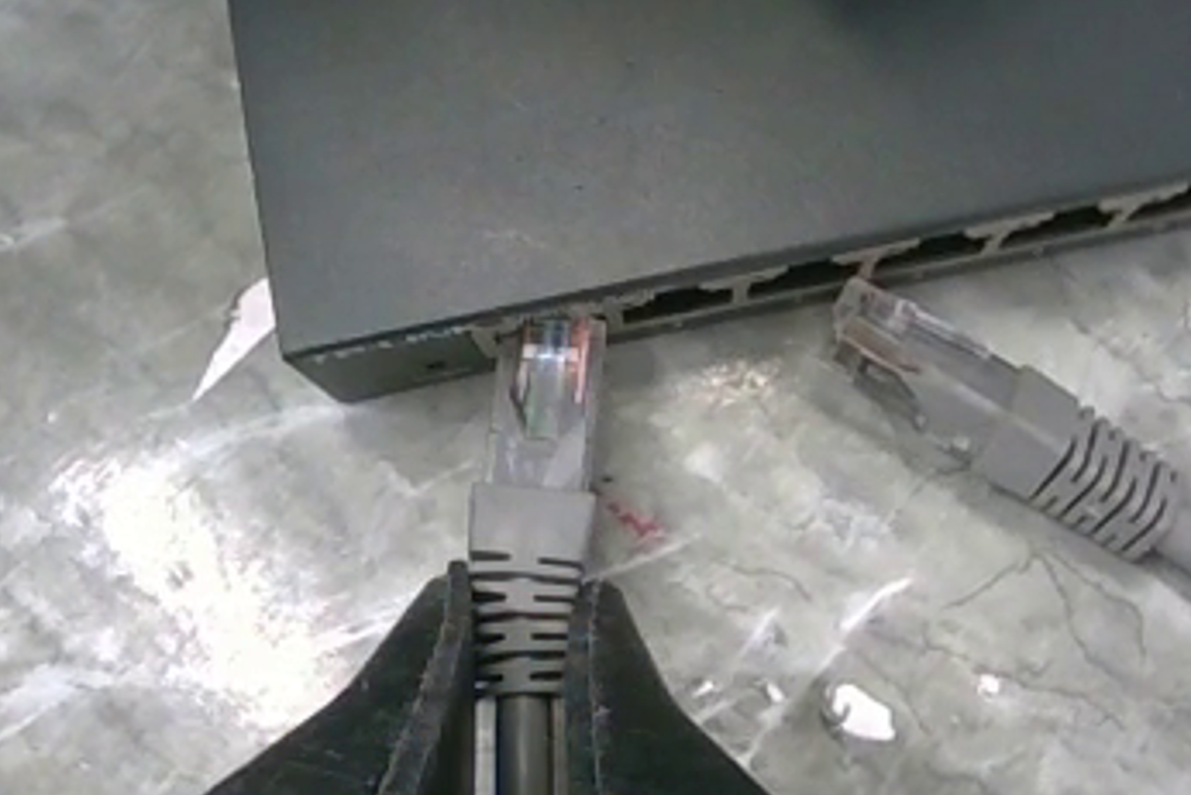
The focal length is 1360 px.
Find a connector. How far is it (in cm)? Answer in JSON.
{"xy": [993, 411], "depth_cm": 14.9}
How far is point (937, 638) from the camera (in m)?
0.159
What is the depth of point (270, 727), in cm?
16.4
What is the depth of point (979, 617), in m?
0.159
